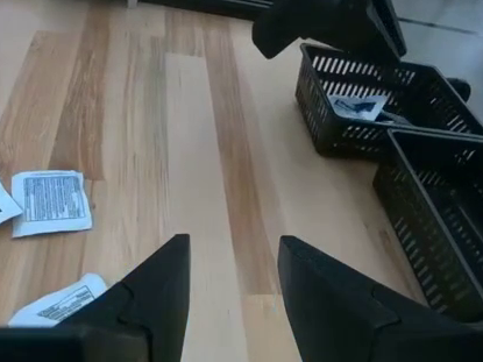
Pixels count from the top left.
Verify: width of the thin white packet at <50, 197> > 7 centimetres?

nope

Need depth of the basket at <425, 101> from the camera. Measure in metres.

Somewhere near 0.394 metres.

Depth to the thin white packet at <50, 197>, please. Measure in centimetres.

Roughly 25.2 centimetres.

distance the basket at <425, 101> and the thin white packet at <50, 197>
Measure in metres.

approx 0.380 metres

